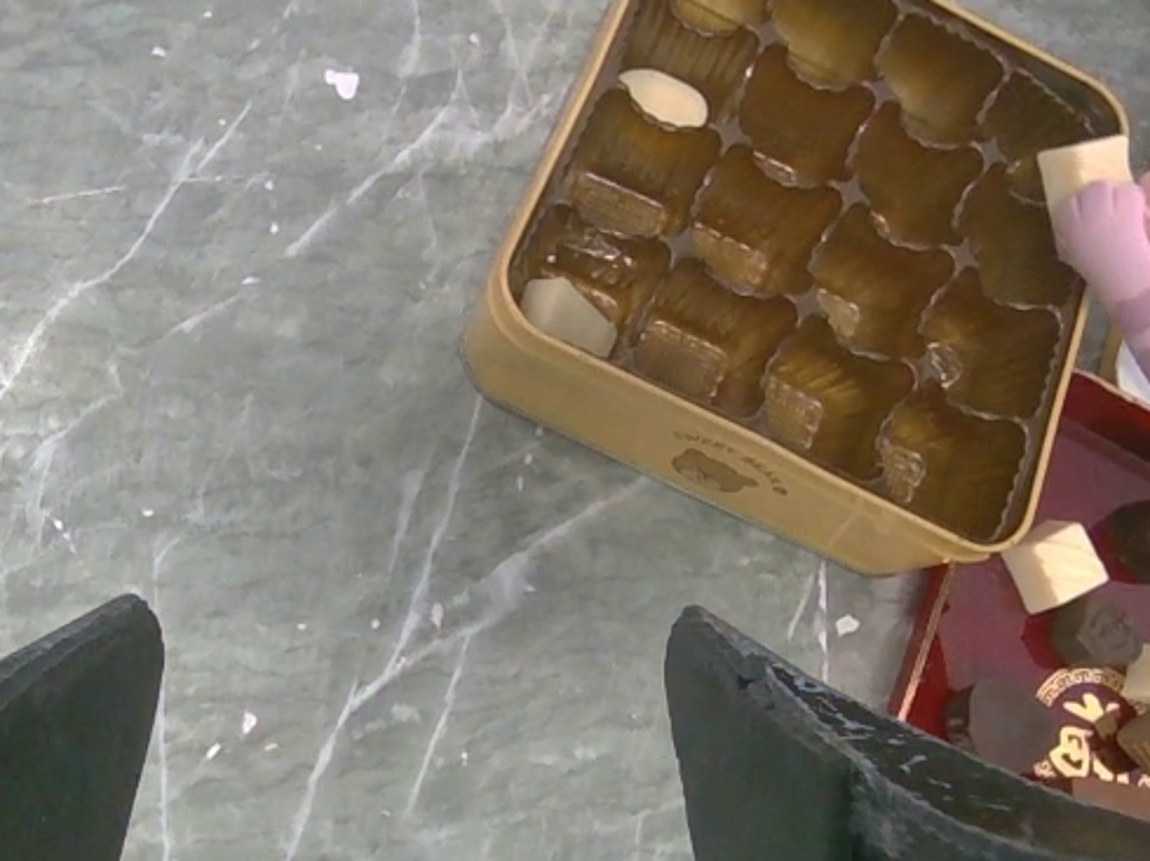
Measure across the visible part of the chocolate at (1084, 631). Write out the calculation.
Actual size ≈ 2.7 cm
Opposite edges: (1052, 631), (1134, 631)
Size in pixels = 1134 - 1052 = 82 px
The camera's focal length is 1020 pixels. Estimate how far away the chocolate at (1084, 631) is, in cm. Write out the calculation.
Depth = focal length * actual size / size in pixels = 1020 * 2.7 / 82 = 33.6 cm
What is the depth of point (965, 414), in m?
0.33
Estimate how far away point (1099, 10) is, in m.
0.43
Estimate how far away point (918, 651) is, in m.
0.34
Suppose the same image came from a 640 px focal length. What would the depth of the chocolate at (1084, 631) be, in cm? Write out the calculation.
Depth = focal length * actual size / size in pixels = 640 * 2.7 / 82 = 21.1 cm
